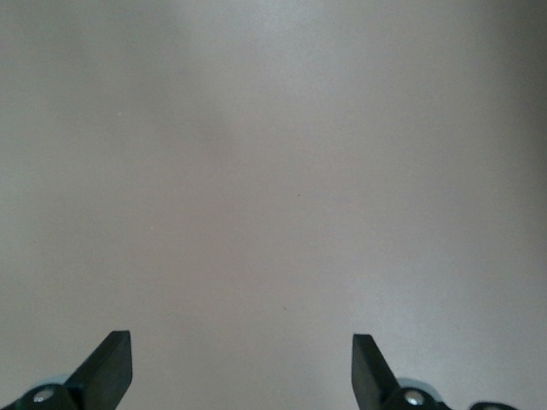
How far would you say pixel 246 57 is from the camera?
0.410 metres

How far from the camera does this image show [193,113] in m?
0.416

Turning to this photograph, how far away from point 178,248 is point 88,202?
0.116 meters

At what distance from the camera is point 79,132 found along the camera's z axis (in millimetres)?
421

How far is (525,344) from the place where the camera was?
1.419ft

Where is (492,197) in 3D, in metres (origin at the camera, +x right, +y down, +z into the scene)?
(0.243, -0.008, 0.417)

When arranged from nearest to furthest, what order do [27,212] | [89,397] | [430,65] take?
[89,397], [430,65], [27,212]

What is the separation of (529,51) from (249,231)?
0.360 m

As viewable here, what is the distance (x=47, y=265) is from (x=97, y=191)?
109 mm

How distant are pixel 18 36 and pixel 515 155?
1.860 feet

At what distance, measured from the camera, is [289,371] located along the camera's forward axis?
442mm

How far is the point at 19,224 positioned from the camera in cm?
43.4

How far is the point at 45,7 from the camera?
409 millimetres

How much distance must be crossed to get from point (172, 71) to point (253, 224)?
192 millimetres

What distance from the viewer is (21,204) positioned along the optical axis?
1.415 feet

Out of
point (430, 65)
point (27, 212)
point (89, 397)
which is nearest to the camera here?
point (89, 397)

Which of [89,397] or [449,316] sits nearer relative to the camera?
[89,397]

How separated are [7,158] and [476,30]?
0.542 m

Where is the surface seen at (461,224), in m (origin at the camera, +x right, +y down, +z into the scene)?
(0.210, 0.022, 0.421)

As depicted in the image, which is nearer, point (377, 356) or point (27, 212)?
point (377, 356)

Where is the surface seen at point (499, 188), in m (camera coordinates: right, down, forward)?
(0.251, -0.018, 0.416)

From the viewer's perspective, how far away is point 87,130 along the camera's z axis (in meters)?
0.421

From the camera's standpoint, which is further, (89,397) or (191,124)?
(191,124)
